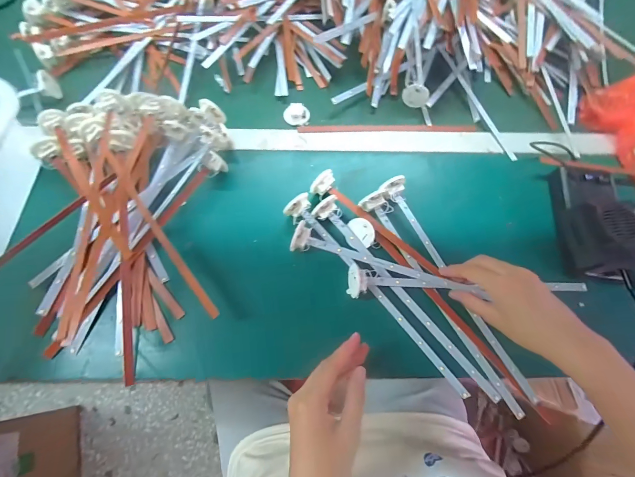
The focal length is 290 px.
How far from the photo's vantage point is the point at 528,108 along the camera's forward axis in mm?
477

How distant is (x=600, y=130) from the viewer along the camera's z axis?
451mm

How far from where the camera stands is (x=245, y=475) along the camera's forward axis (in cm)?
40.0

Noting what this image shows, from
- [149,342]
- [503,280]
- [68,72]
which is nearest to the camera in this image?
[503,280]

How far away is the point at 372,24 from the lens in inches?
18.80

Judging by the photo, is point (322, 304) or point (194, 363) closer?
point (194, 363)

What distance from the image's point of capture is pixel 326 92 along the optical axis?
18.95 inches

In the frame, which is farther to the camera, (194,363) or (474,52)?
(474,52)

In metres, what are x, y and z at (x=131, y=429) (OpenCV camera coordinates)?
(-0.573, 0.587, 0.908)

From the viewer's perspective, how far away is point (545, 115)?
18.08 inches

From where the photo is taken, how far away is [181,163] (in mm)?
383

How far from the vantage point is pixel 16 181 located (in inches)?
14.12

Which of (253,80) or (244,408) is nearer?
(253,80)

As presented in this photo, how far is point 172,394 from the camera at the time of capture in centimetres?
96.1

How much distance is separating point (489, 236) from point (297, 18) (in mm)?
460

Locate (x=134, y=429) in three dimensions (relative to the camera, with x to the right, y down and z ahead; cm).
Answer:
(-56.4, 58.8, 90.9)

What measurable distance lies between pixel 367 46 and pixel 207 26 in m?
0.267

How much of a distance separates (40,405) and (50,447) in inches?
9.02

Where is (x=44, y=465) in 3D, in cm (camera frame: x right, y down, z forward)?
(-69.1, 57.4, 74.5)

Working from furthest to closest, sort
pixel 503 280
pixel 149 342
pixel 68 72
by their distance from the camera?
1. pixel 68 72
2. pixel 149 342
3. pixel 503 280

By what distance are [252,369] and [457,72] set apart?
1.783ft

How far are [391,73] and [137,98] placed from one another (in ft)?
1.231

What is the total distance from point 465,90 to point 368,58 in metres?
0.165
